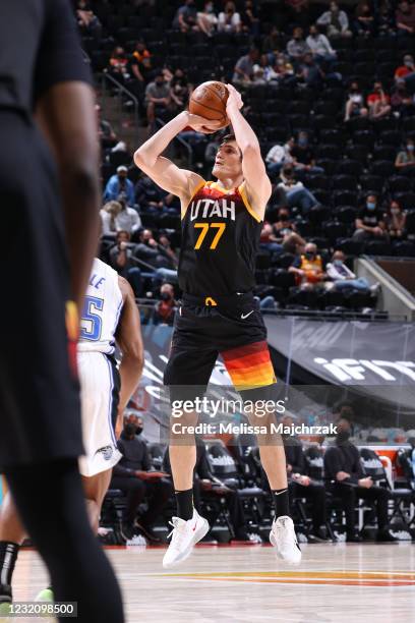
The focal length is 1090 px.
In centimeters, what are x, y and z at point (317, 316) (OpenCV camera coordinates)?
(151, 6, 1484)

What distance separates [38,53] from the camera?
6.34 feet

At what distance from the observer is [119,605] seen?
1762 mm

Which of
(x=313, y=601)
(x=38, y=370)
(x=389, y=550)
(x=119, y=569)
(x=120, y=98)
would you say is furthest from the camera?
(x=120, y=98)

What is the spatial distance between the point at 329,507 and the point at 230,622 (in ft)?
30.5

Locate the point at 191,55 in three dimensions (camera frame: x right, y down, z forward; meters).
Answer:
(-0.32, -5.17, 21.98)

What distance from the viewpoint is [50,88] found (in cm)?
192

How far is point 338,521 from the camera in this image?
1405 centimetres

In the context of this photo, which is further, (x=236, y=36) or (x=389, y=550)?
(x=236, y=36)

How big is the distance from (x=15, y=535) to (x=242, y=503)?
9094 mm

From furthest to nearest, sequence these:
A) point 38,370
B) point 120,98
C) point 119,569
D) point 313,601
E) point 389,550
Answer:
point 120,98 > point 389,550 > point 119,569 > point 313,601 > point 38,370

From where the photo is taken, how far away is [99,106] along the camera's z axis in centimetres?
1922

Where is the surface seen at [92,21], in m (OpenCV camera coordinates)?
(-2.24, -5.61, 21.06)

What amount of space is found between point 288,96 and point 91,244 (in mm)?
20661

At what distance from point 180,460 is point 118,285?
70.0 inches

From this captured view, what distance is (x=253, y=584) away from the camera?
6.78 m

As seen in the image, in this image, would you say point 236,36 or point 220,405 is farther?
point 236,36

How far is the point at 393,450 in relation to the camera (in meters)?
14.1

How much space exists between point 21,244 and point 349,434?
12201 mm

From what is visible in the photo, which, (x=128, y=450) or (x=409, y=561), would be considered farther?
(x=128, y=450)

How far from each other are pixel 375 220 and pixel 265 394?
1370 cm

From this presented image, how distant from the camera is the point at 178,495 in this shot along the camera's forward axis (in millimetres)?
6445

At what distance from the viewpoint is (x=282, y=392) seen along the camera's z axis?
13.1 metres
